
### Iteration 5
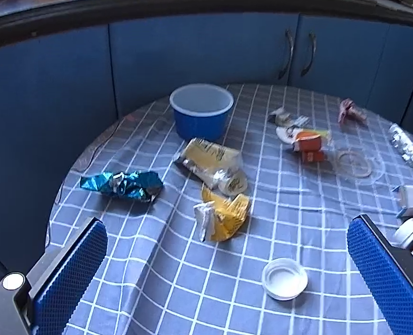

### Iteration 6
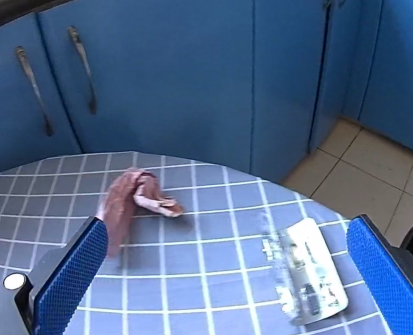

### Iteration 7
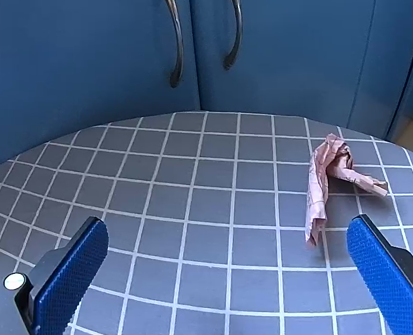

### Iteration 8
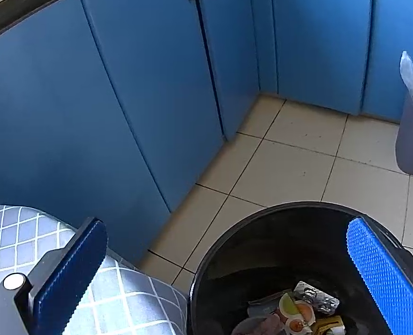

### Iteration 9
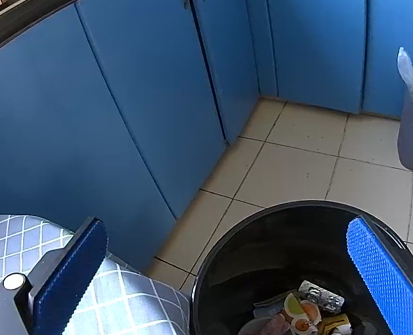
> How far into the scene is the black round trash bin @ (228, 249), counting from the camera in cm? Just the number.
29.2
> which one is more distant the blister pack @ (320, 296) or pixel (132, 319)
blister pack @ (320, 296)
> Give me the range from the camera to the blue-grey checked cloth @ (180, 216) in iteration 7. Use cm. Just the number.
17.3
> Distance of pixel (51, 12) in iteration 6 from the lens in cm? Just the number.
24.6
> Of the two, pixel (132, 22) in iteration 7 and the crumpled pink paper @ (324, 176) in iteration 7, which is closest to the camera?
crumpled pink paper @ (324, 176) in iteration 7
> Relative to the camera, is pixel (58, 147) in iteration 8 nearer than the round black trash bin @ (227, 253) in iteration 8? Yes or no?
no
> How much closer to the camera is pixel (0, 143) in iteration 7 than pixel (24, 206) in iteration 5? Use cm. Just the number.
28.4
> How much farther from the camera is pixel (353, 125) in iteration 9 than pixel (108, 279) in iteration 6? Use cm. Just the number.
89.9
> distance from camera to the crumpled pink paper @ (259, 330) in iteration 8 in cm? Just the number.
37.1
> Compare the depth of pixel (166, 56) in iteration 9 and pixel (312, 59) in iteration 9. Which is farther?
pixel (312, 59) in iteration 9
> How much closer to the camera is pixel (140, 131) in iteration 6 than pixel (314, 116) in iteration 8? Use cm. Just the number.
74.1
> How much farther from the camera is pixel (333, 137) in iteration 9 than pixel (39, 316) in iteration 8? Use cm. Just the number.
100.3
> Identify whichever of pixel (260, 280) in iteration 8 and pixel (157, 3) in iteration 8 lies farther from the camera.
pixel (157, 3) in iteration 8
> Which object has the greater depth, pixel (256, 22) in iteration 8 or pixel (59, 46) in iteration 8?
pixel (256, 22) in iteration 8
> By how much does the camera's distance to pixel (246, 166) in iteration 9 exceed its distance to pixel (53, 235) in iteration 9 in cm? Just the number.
82.2
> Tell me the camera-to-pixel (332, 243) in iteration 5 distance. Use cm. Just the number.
27.6
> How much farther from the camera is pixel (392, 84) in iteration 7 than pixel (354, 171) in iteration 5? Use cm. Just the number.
28.9
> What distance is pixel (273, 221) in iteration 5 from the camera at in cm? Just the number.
30.1
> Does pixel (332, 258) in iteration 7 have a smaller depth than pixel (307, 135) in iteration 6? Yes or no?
yes
